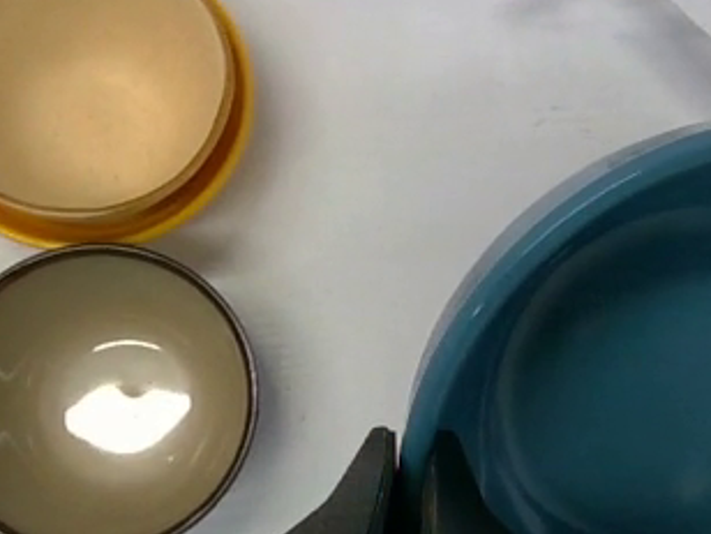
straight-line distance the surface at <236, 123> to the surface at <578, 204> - 250 mm
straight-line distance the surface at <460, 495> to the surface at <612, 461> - 79 mm
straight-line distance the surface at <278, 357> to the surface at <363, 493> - 282 mm
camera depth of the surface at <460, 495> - 108 mm
